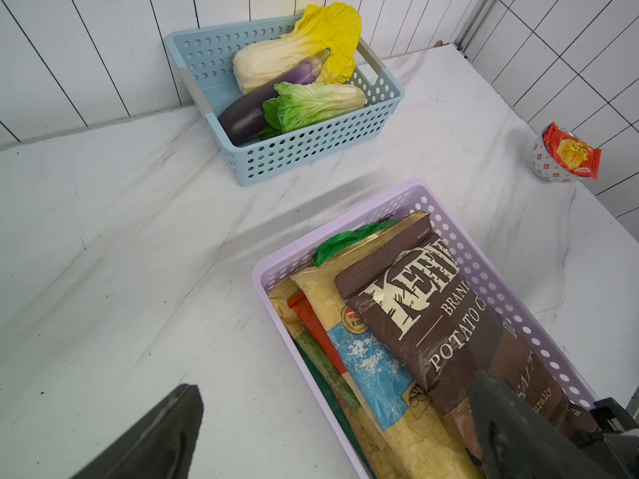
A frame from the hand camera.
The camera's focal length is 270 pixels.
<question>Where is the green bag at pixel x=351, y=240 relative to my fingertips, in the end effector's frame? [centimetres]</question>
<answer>In the gripper's frame, the offset from the fingertips to the green bag at pixel x=351, y=240 is 3.8 cm to the right, 5.8 cm down and 22.6 cm forward.</answer>
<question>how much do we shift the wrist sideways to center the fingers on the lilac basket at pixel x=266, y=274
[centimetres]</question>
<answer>Looks like 5.5 cm to the left.</answer>
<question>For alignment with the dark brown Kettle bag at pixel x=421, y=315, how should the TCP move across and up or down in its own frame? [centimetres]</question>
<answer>You'd move 9.0 cm to the right and 7.7 cm down.</answer>
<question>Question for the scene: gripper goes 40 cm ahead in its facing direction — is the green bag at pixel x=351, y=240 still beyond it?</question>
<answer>no</answer>
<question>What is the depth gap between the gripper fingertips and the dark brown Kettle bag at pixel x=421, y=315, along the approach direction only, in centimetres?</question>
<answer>About 12.4 cm along the axis.</answer>
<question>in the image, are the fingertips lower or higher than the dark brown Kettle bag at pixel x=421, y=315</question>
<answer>The fingertips are lower in the image.</answer>
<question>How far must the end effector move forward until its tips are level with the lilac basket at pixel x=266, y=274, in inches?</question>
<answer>6.6 in ahead.</answer>
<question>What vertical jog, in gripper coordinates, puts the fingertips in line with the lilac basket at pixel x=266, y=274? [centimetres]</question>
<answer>The gripper's vertical error to the lilac basket at pixel x=266, y=274, expressed in its own frame, is 6.4 cm down.</answer>
